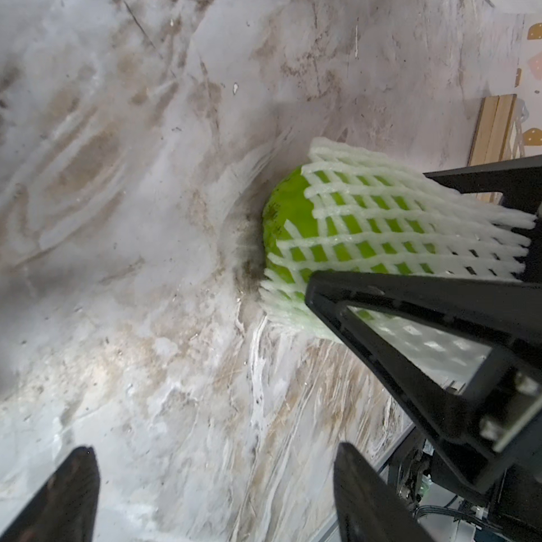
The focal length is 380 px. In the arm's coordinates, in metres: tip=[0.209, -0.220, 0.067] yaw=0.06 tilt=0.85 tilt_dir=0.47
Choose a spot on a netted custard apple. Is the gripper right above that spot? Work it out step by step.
Netted custard apple: at (357, 226)
Going straight down, the gripper lands at: (107, 386)
Error right in the image ≈ 0.082 m
Error up in the image ≈ 0.049 m
Image right, in the arm's axes = (cos(yaw), sin(yaw)) = (cos(0.06), sin(0.06)) = (0.998, 0.060)
Image up, in the arm's axes = (-sin(yaw), cos(yaw)) = (-0.060, 0.998)
Move = error right * image right + error up * image up = 0.082 * (0.998, 0.060) + 0.049 * (-0.060, 0.998) = (0.079, 0.054) m
New position = tip + move = (0.209, -0.220) + (0.079, 0.054) = (0.288, -0.166) m
Distance to move = sqrt(0.079^2 + 0.054^2) = 0.096 m
Lined up (within 0.02 m)? 0.096 >= 0.02, so no
